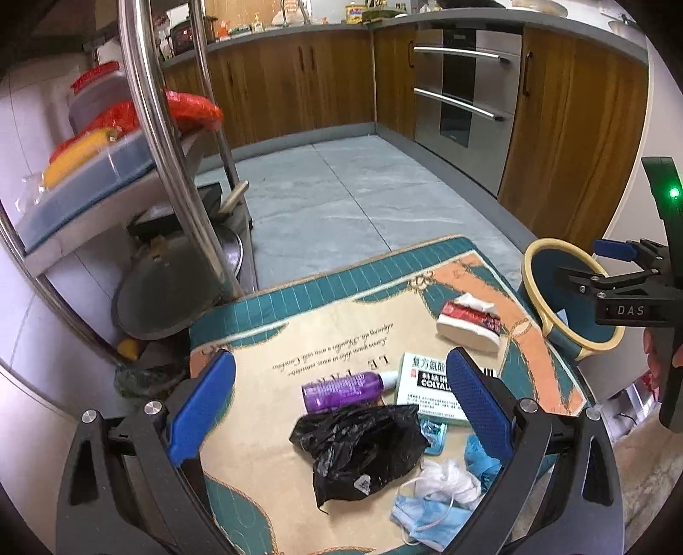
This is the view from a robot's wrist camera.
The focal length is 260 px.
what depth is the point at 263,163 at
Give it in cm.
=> 137 centimetres.
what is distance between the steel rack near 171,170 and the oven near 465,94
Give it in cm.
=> 98 centimetres.
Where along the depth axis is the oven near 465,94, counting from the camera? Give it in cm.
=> 70 centimetres.
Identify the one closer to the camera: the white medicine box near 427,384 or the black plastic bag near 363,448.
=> The black plastic bag.
